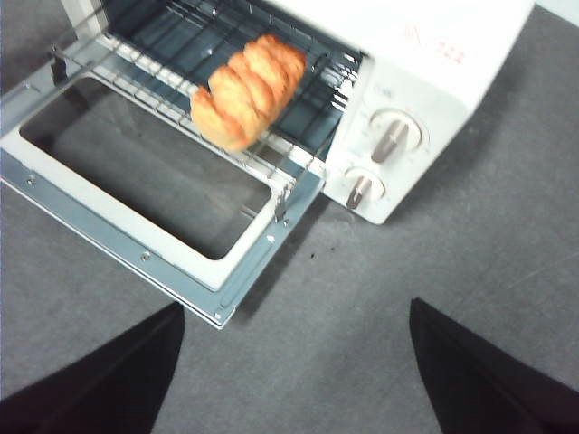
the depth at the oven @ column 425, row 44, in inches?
About 9.3 in

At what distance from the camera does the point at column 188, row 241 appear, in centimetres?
About 38.7 cm

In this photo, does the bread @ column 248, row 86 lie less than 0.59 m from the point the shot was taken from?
Yes

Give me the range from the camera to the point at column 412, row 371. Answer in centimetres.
About 36.3 cm

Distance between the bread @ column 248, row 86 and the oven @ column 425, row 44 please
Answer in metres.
About 0.137 m

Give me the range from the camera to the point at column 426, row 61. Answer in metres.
About 0.232 m

